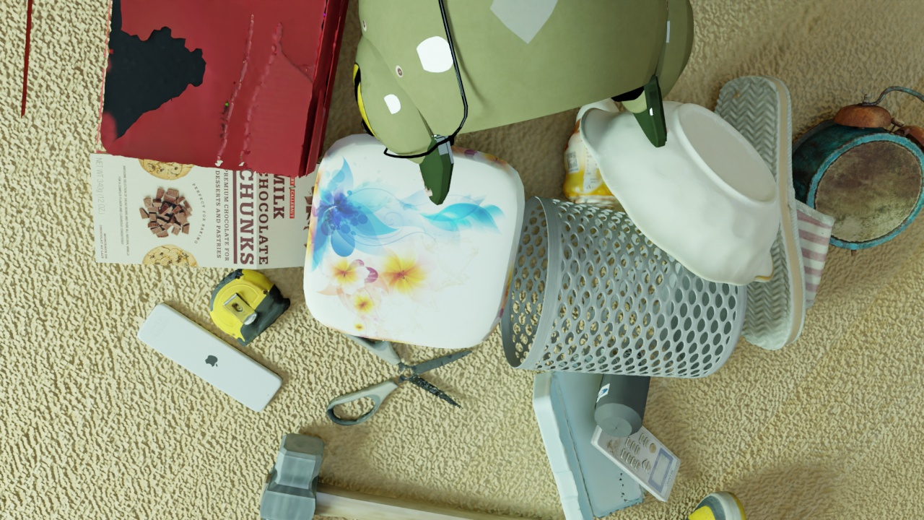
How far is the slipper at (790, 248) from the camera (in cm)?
63.7
